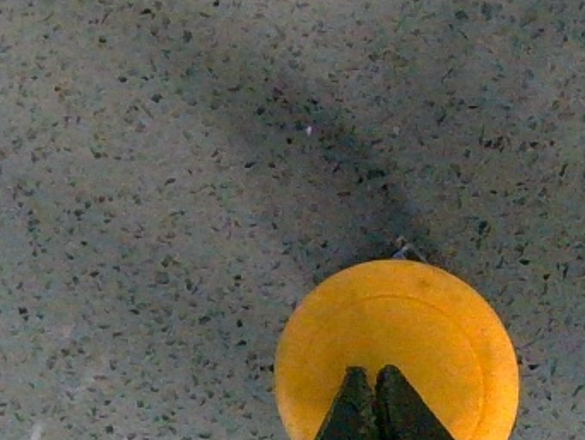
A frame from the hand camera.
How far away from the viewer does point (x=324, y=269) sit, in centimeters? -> ~16.1 cm
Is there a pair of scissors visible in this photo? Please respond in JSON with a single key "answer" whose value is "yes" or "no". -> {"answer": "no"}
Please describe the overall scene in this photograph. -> The photograph shows a speckled grey surface with many small dark flecks and a soft shadow across it. A round, yellow-orange object lies toward the lower right, with the dark tips of a gripper in front of it at the bottom edge.
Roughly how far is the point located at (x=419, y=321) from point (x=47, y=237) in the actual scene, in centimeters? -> ~11.1 cm
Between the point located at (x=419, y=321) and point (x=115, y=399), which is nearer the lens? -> The point located at (x=419, y=321)
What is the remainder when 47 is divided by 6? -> The remainder is 5.
